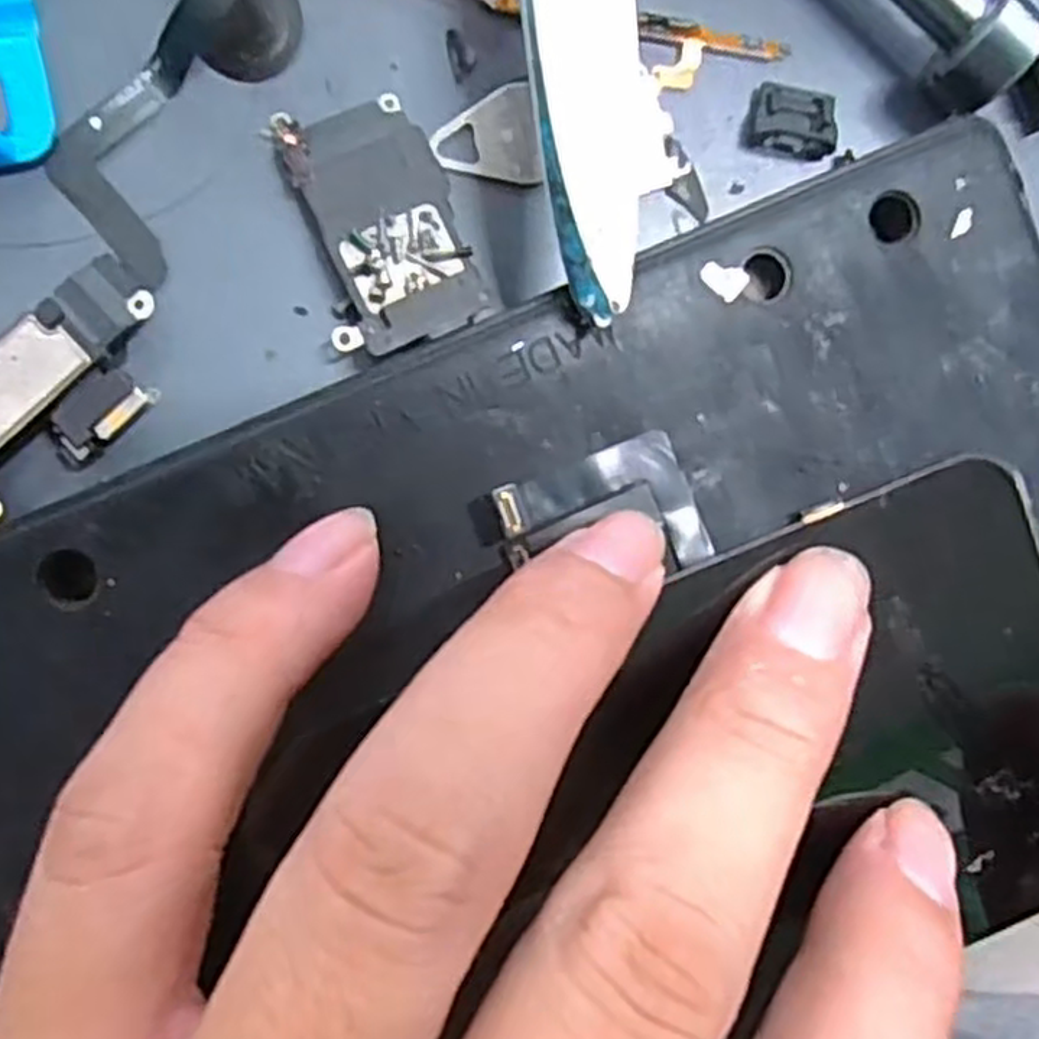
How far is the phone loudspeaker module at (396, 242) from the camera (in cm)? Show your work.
Edge pixels: (345, 109), (418, 345)
True span ≈ 3.4 cm
Span in pixels = √((418 − 345)² + (345 − 109)²) = 247 px
Focal length ≈ 940 px
Distance from the camera = focal length × true span / span in pixels = 940 × 3.4 / 247 = 12.9 cm
